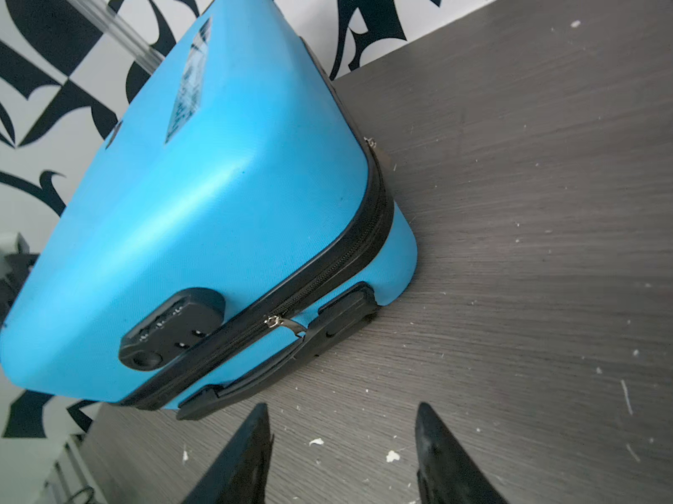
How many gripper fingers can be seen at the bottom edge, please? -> Two fingers.
Along the viewing direction, how far away is the black combination lock at (167, 326)? Tell me briefly. -> Looks like 17.1cm.
Work out how much farther the black handle at (280, 362) lies from the camera than point (517, 347) does. Answer in a sentence. -> The black handle at (280, 362) is 3.9cm farther back.
What is the distance between the camera and point (215, 106)? Tell me briefly. -> Approximately 14.1cm.
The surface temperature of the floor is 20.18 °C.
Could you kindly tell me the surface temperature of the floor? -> 20.18 °C.
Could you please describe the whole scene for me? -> A bright blue hard-shell suitcase with a black zipper, handle and lock rests on a grey wood-look surface scattered with small white specks. Behind it is a white backdrop with bold black patterns, and two dark gripper fingers reach in from the bottom edge.
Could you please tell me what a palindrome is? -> A palindrome is a word or phrase that reads the same forwards and backwards, such as "level".
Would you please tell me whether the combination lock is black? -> Yes, it is black.
How far back from the lens is point (200, 244)? Answer in a sentence. -> I'd estimate 15.3cm.
